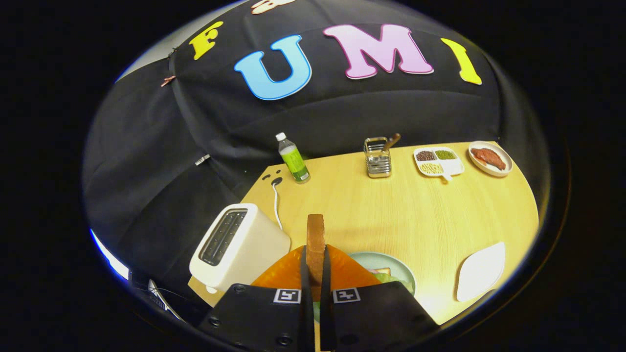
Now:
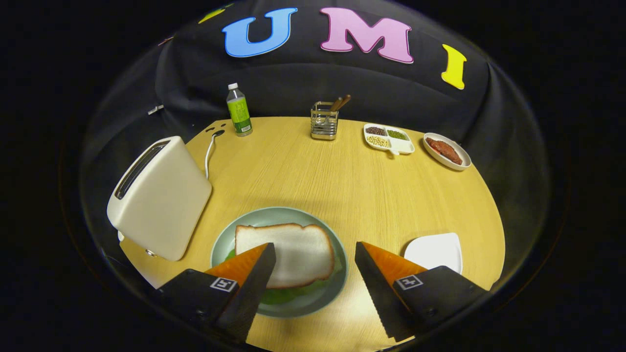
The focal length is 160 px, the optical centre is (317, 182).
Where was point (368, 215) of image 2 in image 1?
[434, 245]
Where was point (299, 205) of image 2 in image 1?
[375, 247]
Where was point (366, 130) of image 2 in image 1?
[416, 157]
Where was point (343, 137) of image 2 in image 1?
[398, 170]
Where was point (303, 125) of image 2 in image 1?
[357, 163]
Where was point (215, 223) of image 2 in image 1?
hidden
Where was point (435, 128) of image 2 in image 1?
[473, 130]
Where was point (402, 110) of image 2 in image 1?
[440, 124]
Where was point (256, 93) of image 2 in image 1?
[301, 135]
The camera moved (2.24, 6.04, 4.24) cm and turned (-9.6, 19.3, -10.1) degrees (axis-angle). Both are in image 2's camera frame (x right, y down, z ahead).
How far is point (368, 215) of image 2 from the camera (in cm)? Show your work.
Same point in image 1: (434, 245)
Lens distortion: too large to triangulate
Depth by eye ≈ 27.0 cm
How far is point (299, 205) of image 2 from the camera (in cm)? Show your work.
Same point in image 1: (375, 247)
Lens distortion: too large to triangulate
Depth by eye ≈ 28.8 cm
